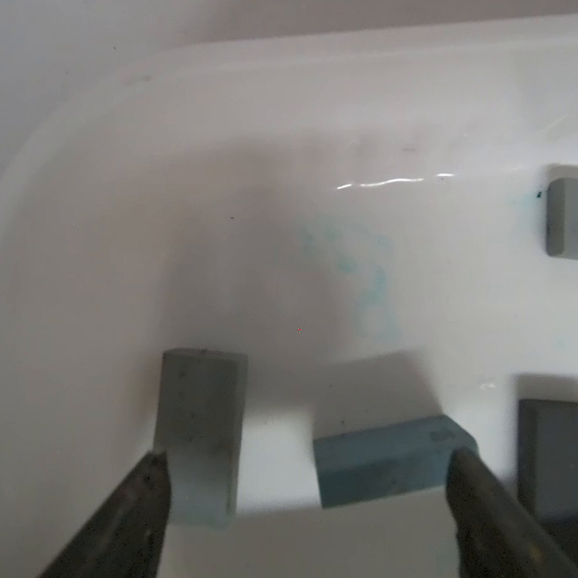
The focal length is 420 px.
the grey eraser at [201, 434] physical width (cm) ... 2.4
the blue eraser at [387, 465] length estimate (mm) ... 46
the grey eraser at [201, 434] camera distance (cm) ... 11.8
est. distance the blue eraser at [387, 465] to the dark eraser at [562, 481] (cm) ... 5.5
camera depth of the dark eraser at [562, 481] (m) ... 0.125
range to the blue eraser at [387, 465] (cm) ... 11.6
